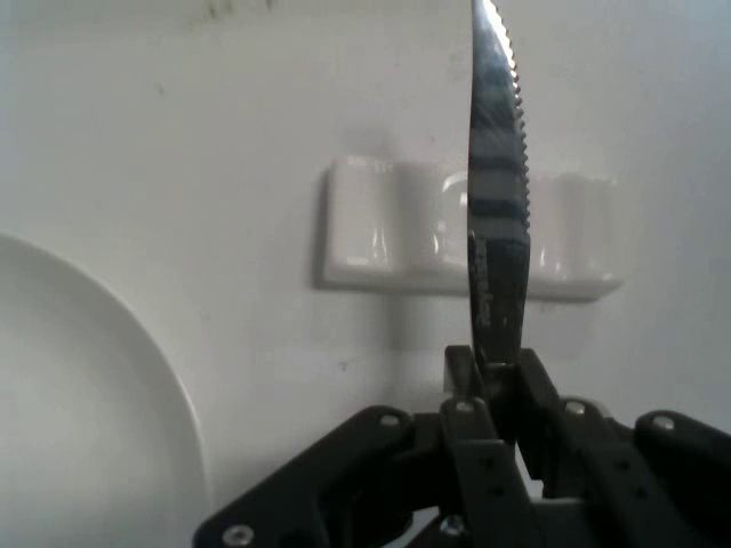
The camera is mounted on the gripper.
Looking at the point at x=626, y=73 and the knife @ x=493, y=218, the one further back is the point at x=626, y=73.
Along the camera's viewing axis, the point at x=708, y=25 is 26.1 cm out.
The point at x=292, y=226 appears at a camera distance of 23.8 cm.
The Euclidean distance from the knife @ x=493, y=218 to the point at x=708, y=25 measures 15.5 cm.
